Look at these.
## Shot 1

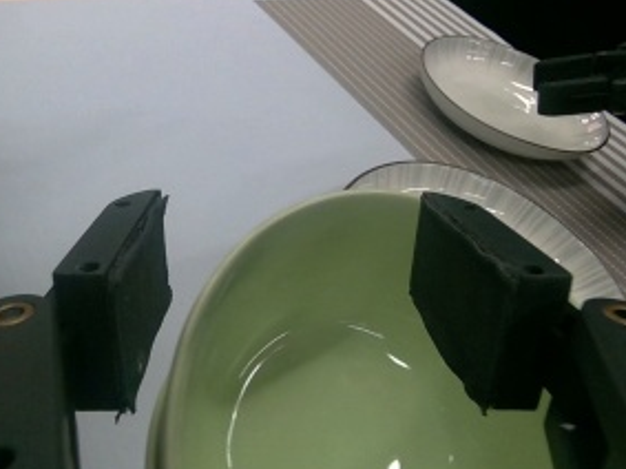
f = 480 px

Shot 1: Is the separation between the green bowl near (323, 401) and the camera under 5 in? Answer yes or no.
No.
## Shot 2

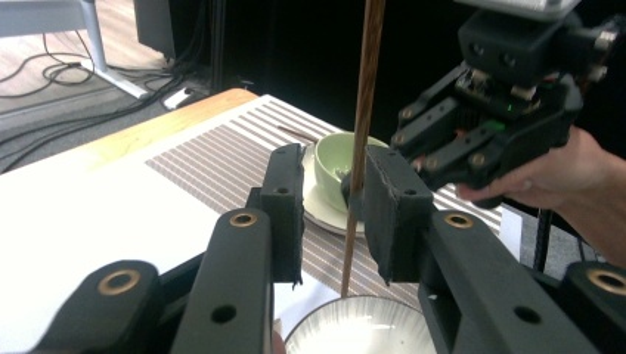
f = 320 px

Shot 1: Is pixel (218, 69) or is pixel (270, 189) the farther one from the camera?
Pixel (218, 69).
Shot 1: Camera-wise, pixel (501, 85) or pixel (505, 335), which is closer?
Pixel (505, 335).
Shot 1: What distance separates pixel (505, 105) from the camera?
19.9 in.
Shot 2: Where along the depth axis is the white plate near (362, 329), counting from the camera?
11.3 in.
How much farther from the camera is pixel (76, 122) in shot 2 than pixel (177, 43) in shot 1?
40.9 in.
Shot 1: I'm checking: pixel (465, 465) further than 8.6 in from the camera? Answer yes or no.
No.
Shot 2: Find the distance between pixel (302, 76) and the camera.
59.8 in.
